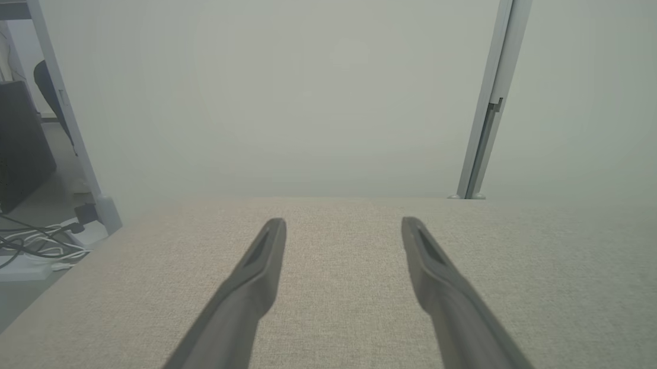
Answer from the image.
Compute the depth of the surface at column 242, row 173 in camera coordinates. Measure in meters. about 0.774 meters
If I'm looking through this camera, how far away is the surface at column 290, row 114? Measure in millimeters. about 714 millimeters
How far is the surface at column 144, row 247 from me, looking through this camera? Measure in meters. about 0.369 meters
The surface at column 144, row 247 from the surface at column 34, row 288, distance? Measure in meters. about 0.795 meters
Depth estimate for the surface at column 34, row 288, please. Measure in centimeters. about 82.2 centimeters
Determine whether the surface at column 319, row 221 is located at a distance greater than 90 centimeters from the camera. no
